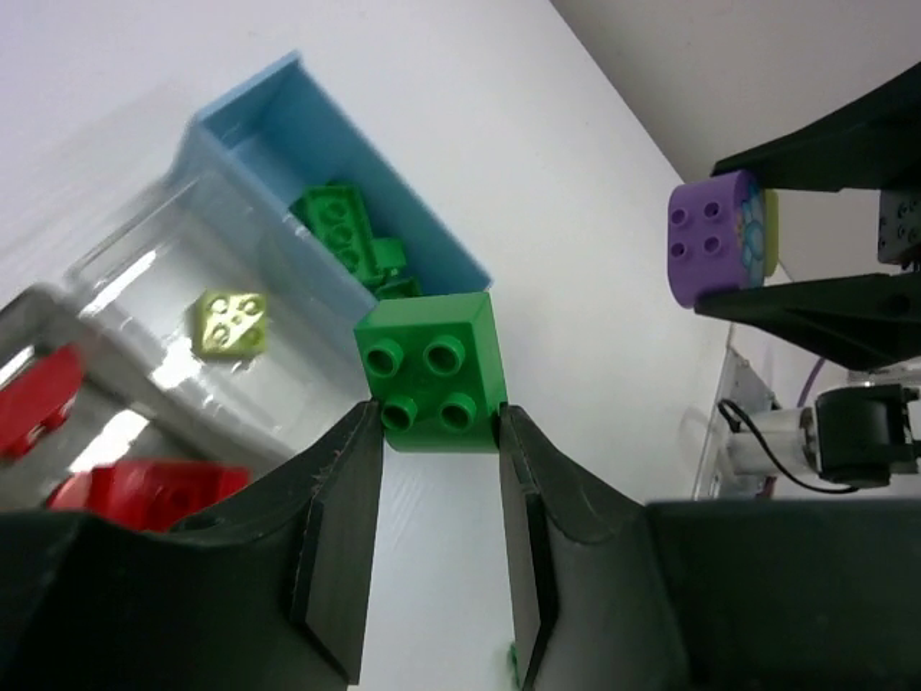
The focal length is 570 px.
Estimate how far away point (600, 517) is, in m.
0.07
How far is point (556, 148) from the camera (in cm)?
52.9
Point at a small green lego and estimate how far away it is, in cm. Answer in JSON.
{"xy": [429, 349], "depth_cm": 13.3}
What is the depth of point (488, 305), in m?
0.14
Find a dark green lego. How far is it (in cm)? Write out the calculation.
Pixel: (331, 209)
Endpoints: (311, 187), (395, 275)
Span in the image = √((395 − 311)² + (275 − 187)²) = 122 px
True span ≈ 7.1 cm
Distance from the camera = focal length × true span / span in the image = 570 × 7.1 / 122 = 33.2 cm
